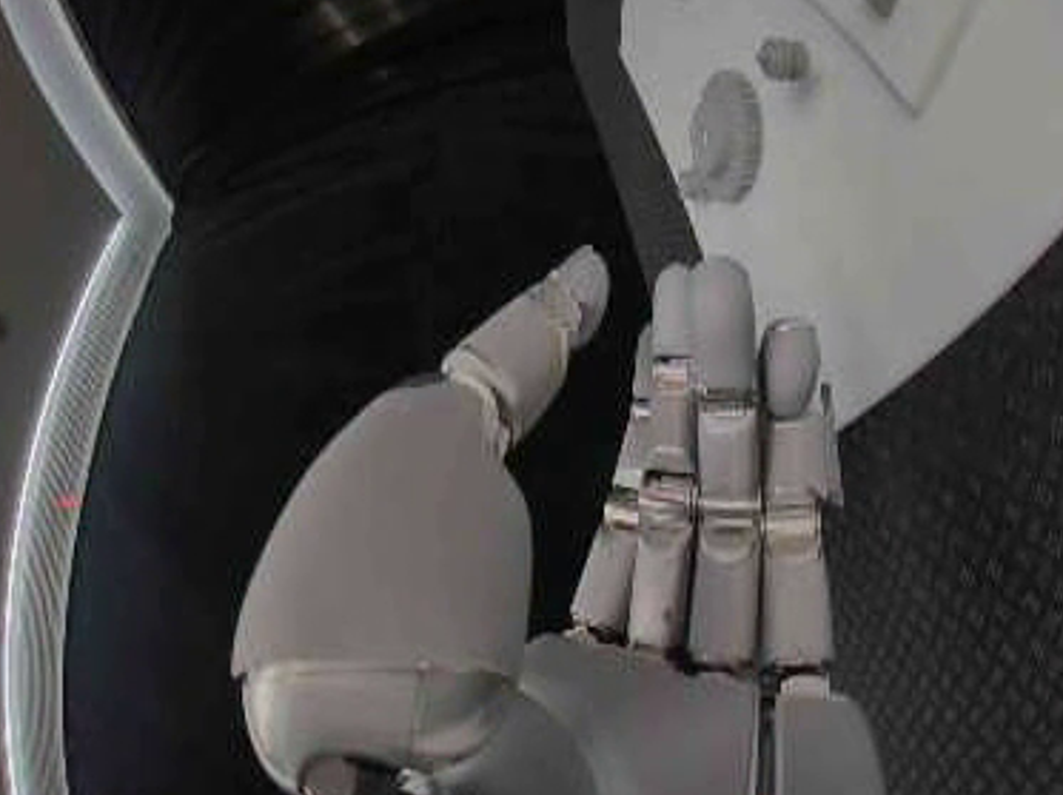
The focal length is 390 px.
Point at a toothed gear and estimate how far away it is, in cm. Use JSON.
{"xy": [725, 129], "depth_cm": 16.8}
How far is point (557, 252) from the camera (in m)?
0.902
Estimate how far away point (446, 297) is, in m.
0.906
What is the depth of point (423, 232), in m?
0.970
